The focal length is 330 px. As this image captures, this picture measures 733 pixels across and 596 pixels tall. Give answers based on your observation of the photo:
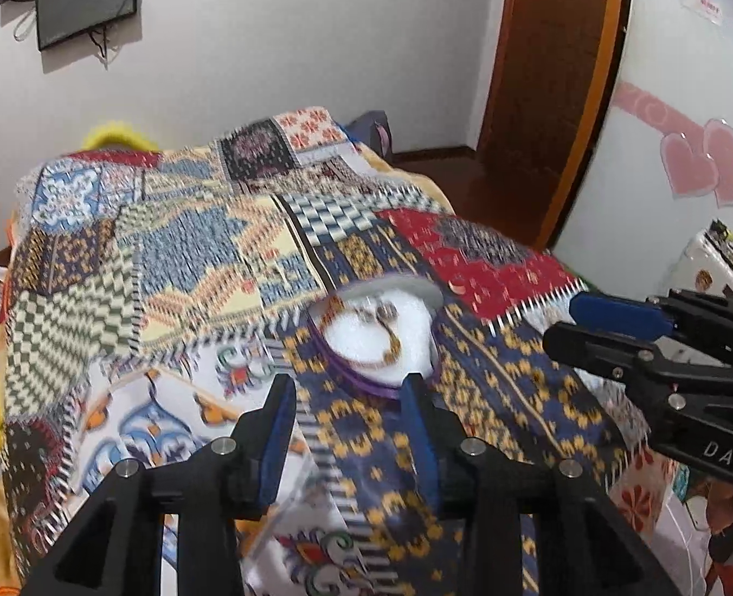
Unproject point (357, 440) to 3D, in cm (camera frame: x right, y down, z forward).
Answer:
(-0.5, 8.7, 19.2)

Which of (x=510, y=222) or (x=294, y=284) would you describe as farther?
(x=510, y=222)

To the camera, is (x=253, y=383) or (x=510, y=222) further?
(x=510, y=222)

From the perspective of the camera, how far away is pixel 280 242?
31.5 centimetres

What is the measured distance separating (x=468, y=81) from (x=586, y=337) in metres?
2.134

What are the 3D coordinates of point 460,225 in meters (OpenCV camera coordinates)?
(0.106, -0.081, 0.361)

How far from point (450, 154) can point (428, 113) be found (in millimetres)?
390

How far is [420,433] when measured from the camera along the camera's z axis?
8.9cm

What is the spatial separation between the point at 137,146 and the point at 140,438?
1309 millimetres

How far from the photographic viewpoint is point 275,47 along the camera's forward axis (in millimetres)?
1045

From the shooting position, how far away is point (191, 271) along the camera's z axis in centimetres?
28.0

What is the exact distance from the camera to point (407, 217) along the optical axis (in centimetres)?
36.2

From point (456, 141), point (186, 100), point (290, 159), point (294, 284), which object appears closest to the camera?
point (294, 284)

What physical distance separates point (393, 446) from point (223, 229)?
0.863ft

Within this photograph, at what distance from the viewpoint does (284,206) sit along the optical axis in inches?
14.16

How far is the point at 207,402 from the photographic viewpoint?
0.205 metres

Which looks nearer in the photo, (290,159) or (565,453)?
(565,453)

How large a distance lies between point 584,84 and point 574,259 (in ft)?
3.150

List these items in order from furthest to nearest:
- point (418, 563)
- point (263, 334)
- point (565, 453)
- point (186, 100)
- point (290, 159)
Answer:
1. point (186, 100)
2. point (290, 159)
3. point (263, 334)
4. point (565, 453)
5. point (418, 563)

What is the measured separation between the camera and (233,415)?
201 millimetres

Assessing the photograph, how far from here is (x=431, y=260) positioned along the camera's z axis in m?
0.309

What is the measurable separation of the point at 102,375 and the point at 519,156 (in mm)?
2101

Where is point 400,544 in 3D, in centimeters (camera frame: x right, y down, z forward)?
(2.0, 13.3, 14.4)
